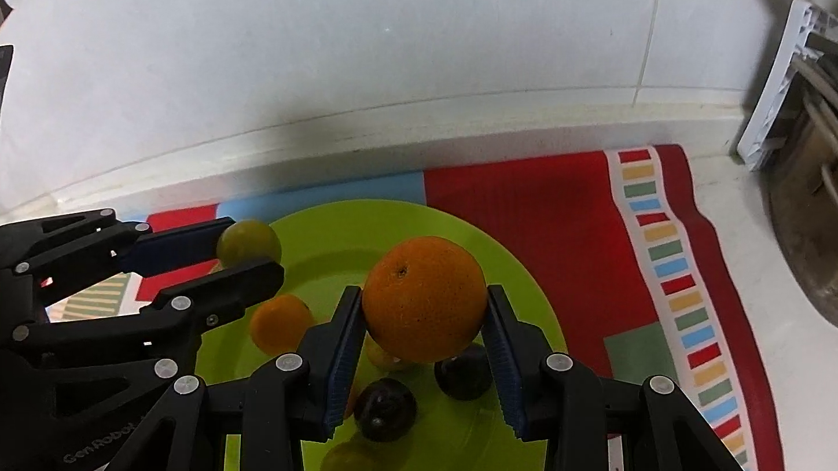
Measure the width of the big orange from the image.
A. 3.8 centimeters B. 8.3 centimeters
A.
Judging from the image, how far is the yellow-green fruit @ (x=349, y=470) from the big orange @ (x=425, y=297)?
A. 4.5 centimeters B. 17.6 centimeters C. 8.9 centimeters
C.
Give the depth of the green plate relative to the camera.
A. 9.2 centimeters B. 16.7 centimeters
B.
